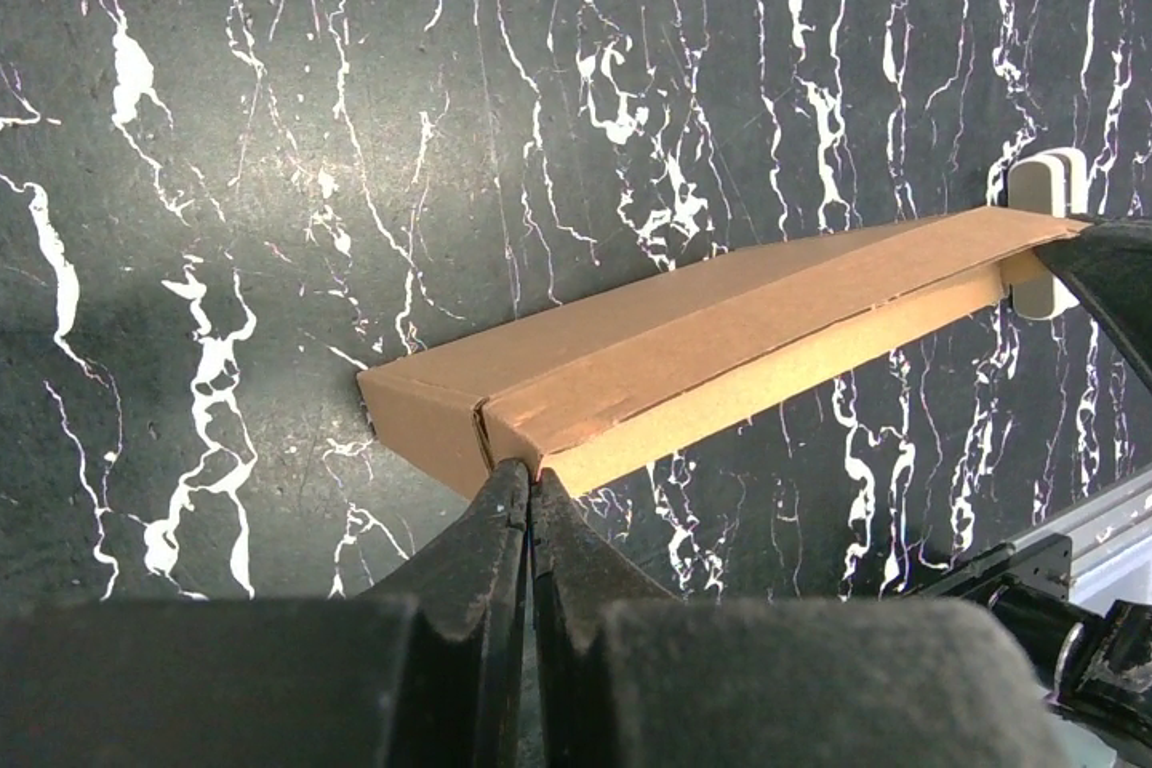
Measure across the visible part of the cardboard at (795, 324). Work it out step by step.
Actual size ≈ 22.6 cm
Opposite edges: (402, 455), (1079, 230)
Size in the image = √((1079 - 402)² + (455 - 230)²) = 713 px
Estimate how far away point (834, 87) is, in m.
0.363
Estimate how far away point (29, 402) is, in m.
0.227
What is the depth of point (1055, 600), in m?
0.478
